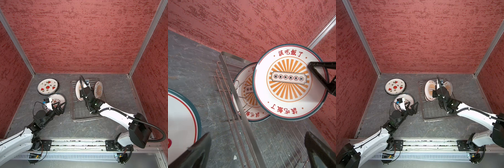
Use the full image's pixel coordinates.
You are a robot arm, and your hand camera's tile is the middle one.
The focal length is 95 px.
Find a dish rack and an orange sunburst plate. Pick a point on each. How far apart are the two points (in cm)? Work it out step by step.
Dish rack: pixel (235, 93), depth ≈ 21.5 cm
Orange sunburst plate: pixel (288, 81), depth ≈ 24.9 cm
Offset in the image plane ≈ 13.5 cm
Depth offset = 24.9 - 21.5 = 3.4 cm
Total distance = sqrt(offset in the image plane^2 + depth offset^2) = sqrt(13.5^2 + 3.4^2) = 13.9 cm
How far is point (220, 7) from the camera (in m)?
0.42
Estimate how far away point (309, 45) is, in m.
0.80
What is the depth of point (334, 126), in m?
0.61
